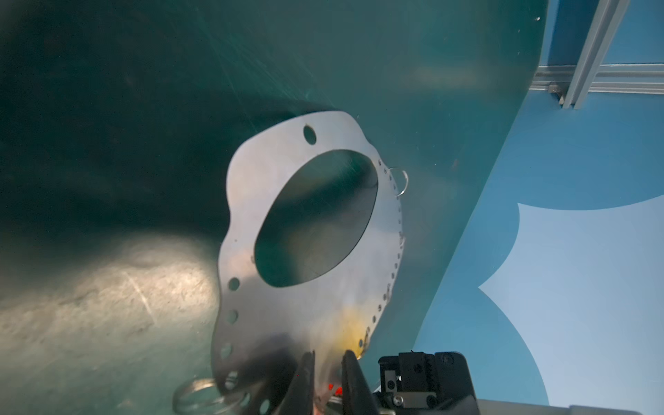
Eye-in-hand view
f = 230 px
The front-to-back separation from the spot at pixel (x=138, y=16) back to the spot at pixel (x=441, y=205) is 283 mm.
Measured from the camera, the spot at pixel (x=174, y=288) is 104 mm away.
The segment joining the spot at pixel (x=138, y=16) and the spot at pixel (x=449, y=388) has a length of 241 mm.
